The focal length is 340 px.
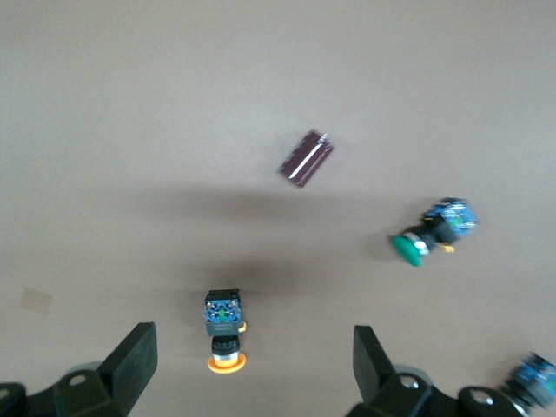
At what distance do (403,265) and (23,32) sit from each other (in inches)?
17.51

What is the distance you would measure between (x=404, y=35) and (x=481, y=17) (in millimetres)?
80

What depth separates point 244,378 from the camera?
0.377 meters

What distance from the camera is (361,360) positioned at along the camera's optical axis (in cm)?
13.2

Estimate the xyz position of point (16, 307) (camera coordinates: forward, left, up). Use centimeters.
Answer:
(35.2, 27.9, -10.4)

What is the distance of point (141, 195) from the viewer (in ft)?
1.124

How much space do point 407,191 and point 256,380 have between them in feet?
0.881

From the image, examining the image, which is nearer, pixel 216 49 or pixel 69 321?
pixel 216 49

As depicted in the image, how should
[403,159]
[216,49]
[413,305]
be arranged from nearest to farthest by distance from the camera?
[216,49] → [403,159] → [413,305]

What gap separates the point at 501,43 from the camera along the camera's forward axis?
33.9cm

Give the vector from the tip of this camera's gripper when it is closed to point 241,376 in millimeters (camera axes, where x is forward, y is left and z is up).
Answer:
(213, 32, -128)

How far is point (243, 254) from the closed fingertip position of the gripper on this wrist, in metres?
0.195

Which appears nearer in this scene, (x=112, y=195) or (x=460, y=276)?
(x=112, y=195)

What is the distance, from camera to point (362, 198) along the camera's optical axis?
35.4 centimetres

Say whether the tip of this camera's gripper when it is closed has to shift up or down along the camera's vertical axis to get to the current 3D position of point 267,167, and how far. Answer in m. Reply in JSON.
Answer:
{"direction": "up", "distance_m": 0.103}

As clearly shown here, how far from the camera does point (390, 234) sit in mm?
361

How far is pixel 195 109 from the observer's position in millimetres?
333

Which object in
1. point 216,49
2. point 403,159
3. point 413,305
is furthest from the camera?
point 413,305

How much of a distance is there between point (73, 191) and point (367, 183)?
301 millimetres

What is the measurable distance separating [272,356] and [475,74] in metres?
0.370

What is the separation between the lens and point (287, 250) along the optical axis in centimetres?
35.8

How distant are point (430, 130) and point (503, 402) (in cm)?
30.2

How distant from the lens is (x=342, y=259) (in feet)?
1.190

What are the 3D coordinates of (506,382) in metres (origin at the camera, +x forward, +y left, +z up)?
(0.392, -0.266, -0.203)

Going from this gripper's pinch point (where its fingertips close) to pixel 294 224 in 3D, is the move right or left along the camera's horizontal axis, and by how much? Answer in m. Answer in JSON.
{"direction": "right", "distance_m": 0.025}

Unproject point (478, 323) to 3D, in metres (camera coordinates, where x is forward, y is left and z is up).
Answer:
(0.382, -0.227, -0.130)
